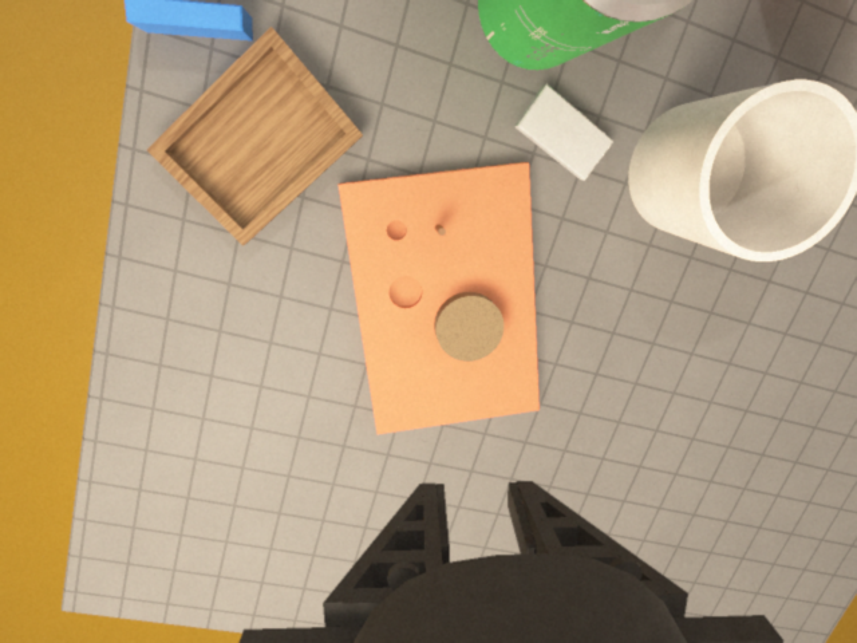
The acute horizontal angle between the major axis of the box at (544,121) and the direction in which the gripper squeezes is 36 deg.
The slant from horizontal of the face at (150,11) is 0 deg.
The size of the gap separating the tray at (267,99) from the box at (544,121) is 3.4 inches.
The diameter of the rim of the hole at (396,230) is 0.5 inches.
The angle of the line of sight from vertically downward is 19 deg.
